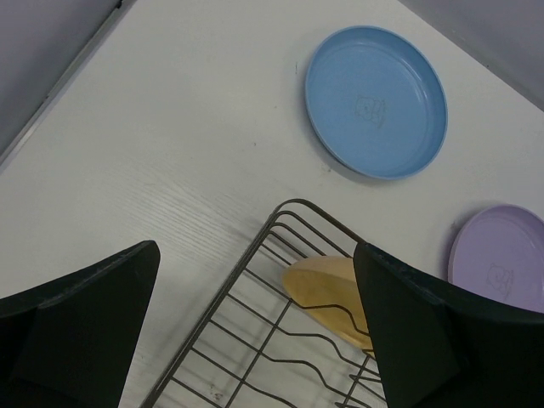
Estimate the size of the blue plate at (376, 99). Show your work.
Actual size ≈ 20.0 cm
Opposite edges: (340, 30), (411, 174)
Size in the image = sqrt((411 - 340)^2 + (174 - 30)^2) = 161 px
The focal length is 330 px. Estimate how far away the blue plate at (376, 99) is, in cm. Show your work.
Depth = focal length * actual size / size in the image = 330 * 20.0 / 161 = 41.0 cm
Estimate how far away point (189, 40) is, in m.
0.379
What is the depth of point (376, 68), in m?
0.436
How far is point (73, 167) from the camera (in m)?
0.328
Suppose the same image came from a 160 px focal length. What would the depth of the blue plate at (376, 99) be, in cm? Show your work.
Depth = focal length * actual size / size in the image = 160 * 20.0 / 161 = 19.9 cm
